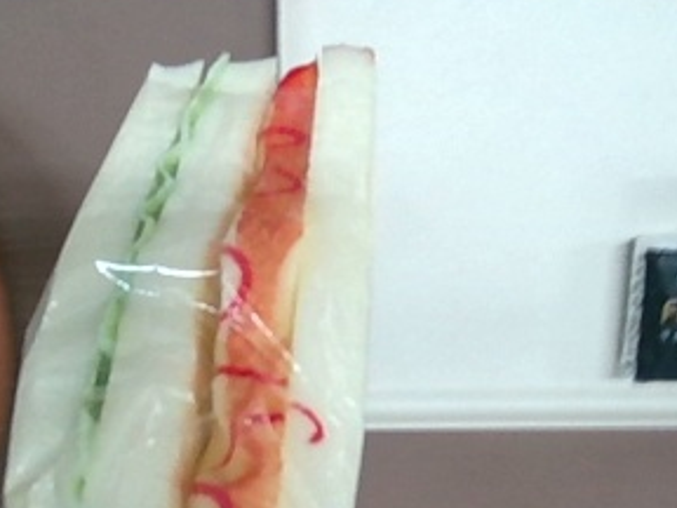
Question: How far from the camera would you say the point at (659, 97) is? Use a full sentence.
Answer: The distance between the camera and the point at (659, 97) comes out to 47.7 cm.

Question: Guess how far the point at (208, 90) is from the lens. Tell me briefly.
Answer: The point at (208, 90) sits 19.4 cm from the camera.

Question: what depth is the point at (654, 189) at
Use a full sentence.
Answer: The distance between the camera and the point at (654, 189) comes out to 48.7 cm.

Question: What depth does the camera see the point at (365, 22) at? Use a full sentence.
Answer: Measured from the camera, the point at (365, 22) is 46.3 cm away.

